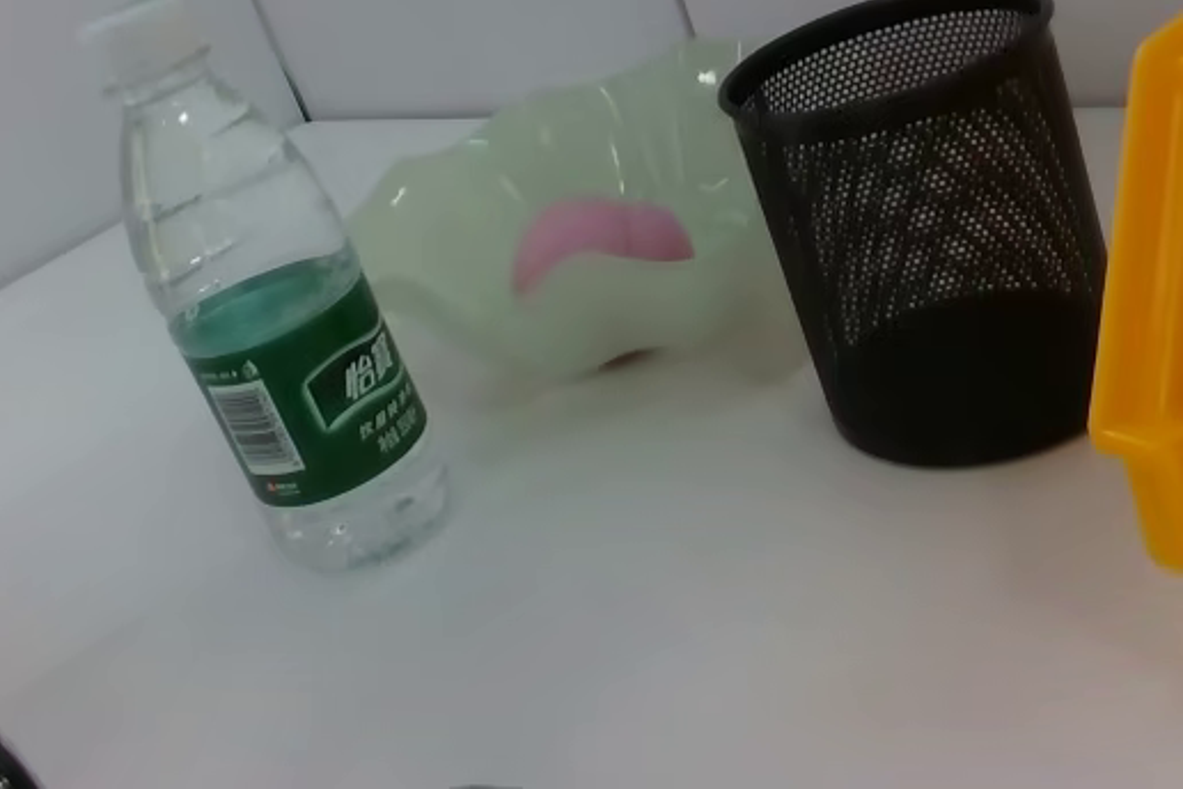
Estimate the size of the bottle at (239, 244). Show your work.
Physical size ~ 17.7 cm
Edges: (122, 9), (393, 553)
Size in pixels = sqrt((393 - 122)**2 + (553 - 9)**2) = 608 px
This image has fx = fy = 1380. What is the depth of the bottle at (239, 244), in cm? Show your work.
Distance = focal length * physical size / size in pixels = 1380 * 17.7 / 608 = 40.2 cm
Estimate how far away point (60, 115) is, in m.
0.90
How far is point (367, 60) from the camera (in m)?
0.90
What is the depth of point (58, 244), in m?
0.91
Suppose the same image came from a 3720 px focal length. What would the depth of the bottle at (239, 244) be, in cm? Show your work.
Distance = focal length * physical size / size in pixels = 3720 * 17.7 / 608 = 108.3 cm
